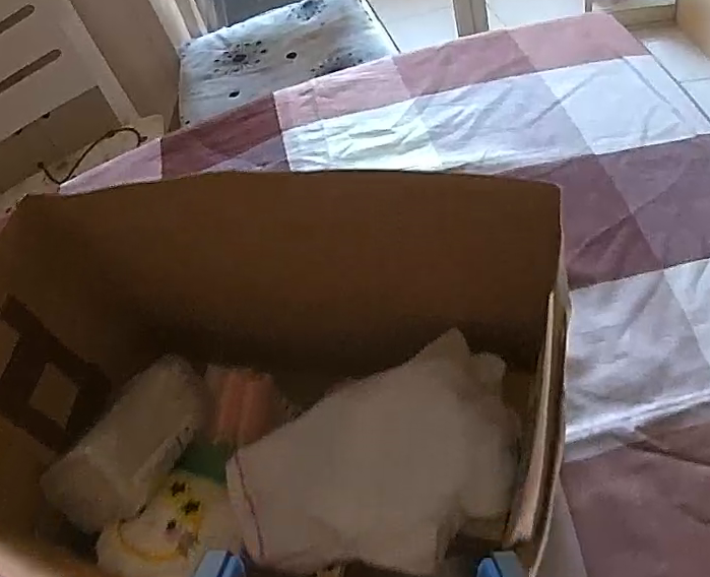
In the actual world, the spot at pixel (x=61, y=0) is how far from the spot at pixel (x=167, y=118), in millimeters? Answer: 310 millimeters
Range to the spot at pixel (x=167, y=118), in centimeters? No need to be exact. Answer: 110 centimeters
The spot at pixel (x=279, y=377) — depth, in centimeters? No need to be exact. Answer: 35 centimeters
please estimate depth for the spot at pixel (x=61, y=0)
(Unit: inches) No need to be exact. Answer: 37 inches
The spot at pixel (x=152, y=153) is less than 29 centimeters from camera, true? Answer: No
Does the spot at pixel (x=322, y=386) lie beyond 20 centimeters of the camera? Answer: Yes
